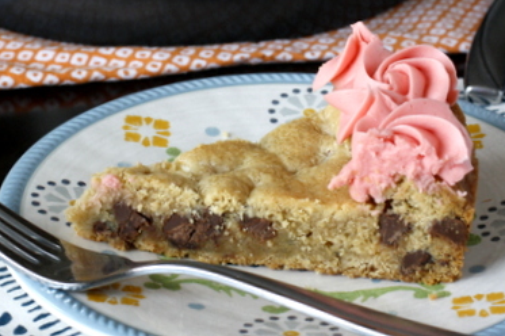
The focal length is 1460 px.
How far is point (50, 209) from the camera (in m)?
0.403
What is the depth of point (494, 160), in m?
0.428
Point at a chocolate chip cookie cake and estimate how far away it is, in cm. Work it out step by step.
Pixel: (316, 183)
Endpoints: (76, 232), (470, 147)
Apparent size = √((470 - 76)² + (232 - 147)²) = 403 px
Physical size ≈ 11.1 cm
Depth = focal length × physical size / apparent size = 1460 × 11.1 / 403 = 40.2 cm
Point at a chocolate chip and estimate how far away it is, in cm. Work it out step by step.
Pixel: (191, 229)
Endpoints: (164, 233), (221, 226)
Apparent size = √((221 - 164)² + (233 - 226)²) = 57 px
Physical size ≈ 1.6 cm
Depth = focal length × physical size / apparent size = 1460 × 1.6 / 57 = 41.0 cm
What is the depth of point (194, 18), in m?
0.518
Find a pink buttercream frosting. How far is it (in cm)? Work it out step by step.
Pixel: (396, 115)
Endpoints: (352, 26), (431, 189)
Apparent size = √((431 - 352)² + (189 - 26)²) = 181 px
Physical size ≈ 5.0 cm
Depth = focal length × physical size / apparent size = 1460 × 5.0 / 181 = 40.3 cm
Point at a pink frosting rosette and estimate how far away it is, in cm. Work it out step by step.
Pixel: (408, 152)
Endpoints: (329, 184), (466, 130)
Apparent size = √((466 - 329)² + (184 - 130)²) = 147 px
Physical size ≈ 3.9 cm
Depth = focal length × physical size / apparent size = 1460 × 3.9 / 147 = 38.7 cm
